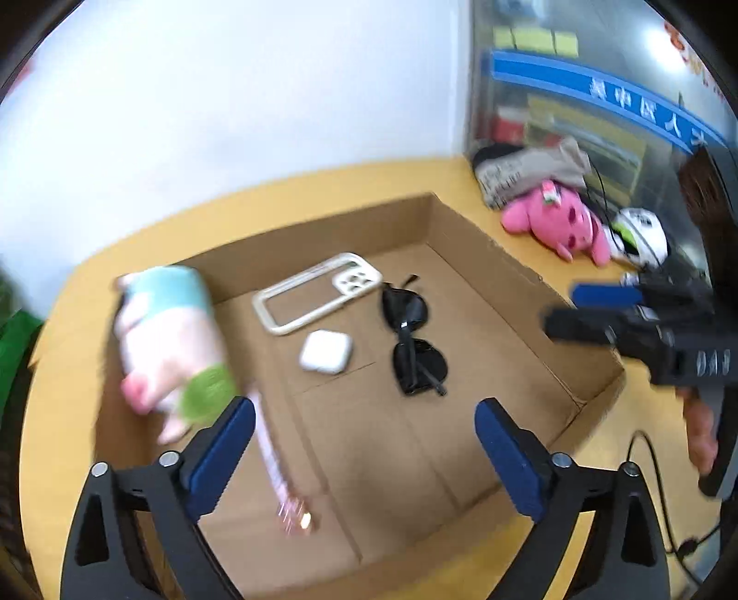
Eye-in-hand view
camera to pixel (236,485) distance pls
Close to 188 millimetres.
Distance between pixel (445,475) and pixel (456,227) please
Roughly 289 millimetres in a straight line.
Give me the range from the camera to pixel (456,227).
I'd estimate 342 millimetres.
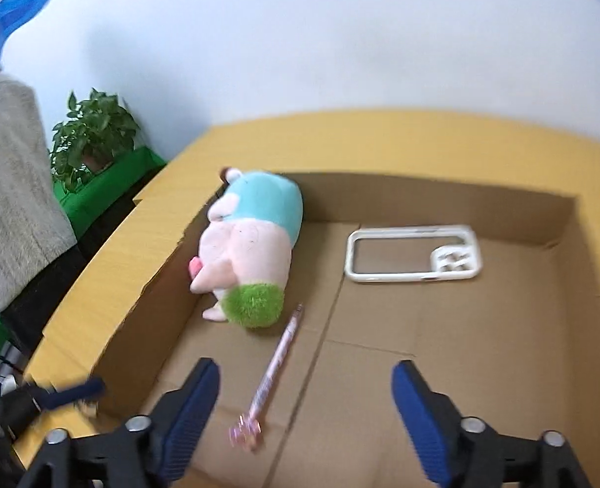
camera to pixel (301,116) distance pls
Close to 779 millimetres.
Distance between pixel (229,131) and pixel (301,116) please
Roughly 216 millimetres in a straight line.
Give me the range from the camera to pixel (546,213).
I'd estimate 266 millimetres.
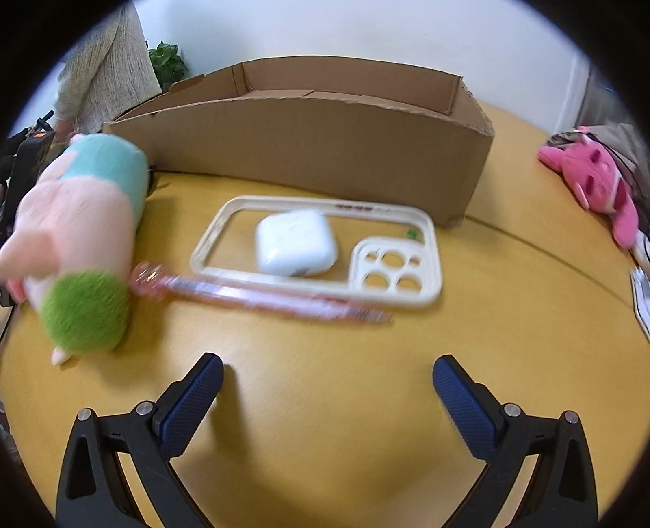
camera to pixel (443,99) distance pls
Close to 310 millimetres.
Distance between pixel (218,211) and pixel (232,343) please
Roughly 113 millimetres in a straight line.
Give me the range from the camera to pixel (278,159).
I'd estimate 170 millimetres.
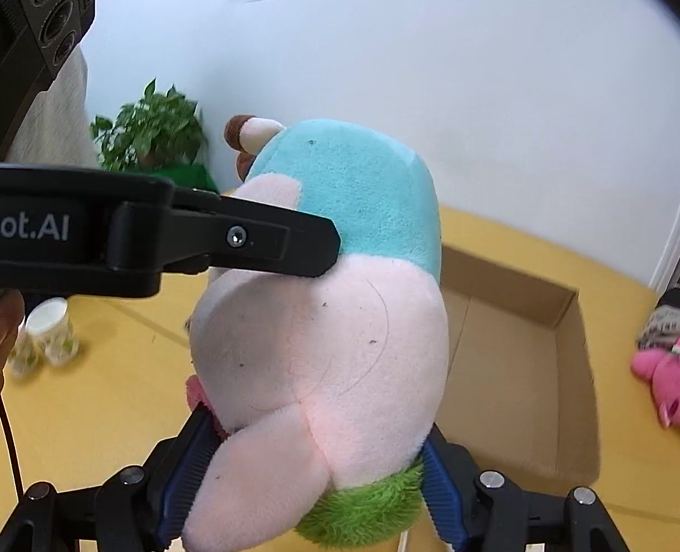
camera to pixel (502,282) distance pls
Close to 512 millimetres.
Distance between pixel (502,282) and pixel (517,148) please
Roughly 514 millimetres in a straight line.
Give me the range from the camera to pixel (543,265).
I'd estimate 717 millimetres.
